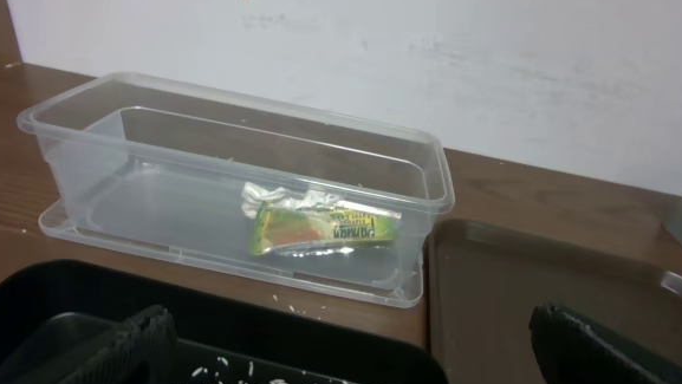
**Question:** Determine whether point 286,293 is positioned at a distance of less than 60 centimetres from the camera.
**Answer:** yep

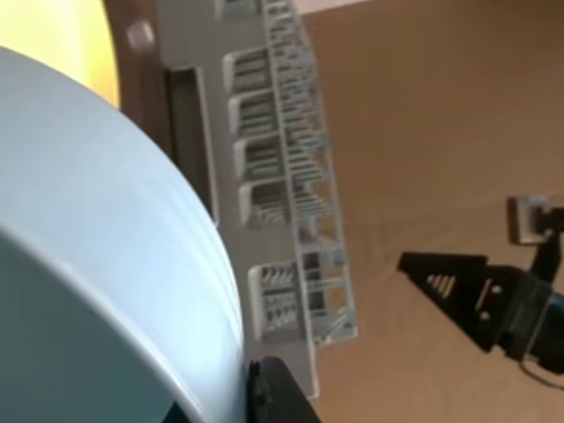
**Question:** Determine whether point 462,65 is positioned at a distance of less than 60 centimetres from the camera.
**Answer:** nope

